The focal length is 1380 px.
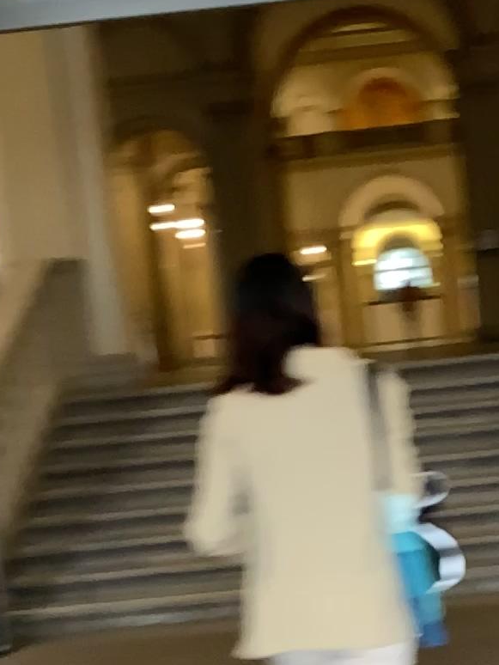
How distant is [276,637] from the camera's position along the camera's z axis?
3066 mm

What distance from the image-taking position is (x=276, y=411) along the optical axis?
3141 millimetres

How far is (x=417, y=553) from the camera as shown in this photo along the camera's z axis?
311cm

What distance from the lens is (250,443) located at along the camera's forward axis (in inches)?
124

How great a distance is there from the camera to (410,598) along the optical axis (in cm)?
308

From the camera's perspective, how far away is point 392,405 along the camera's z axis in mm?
3162
